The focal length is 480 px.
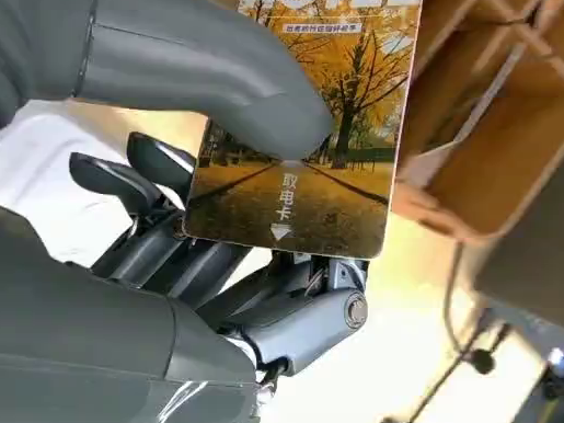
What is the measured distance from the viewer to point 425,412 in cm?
46.5

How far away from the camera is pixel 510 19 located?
0.230 m

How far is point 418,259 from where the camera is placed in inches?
15.92

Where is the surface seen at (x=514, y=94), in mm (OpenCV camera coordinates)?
(141, -71, 276)

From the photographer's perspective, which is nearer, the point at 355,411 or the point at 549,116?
the point at 549,116

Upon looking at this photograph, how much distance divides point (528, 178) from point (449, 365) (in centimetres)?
29.6

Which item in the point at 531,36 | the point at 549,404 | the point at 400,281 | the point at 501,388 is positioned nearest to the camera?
the point at 531,36

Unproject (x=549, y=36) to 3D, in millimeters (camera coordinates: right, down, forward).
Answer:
(170, -111, 285)

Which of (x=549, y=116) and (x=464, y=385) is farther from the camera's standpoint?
(x=464, y=385)

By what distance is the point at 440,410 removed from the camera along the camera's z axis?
477 mm

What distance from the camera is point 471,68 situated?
236mm

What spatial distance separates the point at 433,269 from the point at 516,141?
18.6 cm

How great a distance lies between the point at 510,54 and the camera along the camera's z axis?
0.786ft

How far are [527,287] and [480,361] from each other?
0.119 metres

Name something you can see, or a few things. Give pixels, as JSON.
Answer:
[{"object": "hotel key card", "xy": [364, 102]}]

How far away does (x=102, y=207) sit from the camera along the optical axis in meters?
0.253

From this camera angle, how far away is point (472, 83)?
0.236m

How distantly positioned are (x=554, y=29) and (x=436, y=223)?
15.8 cm
